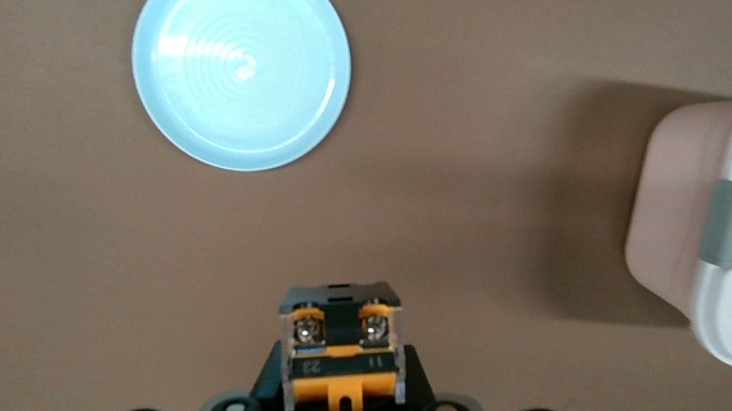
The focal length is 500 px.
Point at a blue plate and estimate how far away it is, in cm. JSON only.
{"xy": [243, 61], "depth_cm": 44.9}
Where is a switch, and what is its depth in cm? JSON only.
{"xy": [342, 367], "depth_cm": 11.5}
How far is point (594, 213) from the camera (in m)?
0.53
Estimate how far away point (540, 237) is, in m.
0.52
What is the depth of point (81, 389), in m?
0.49
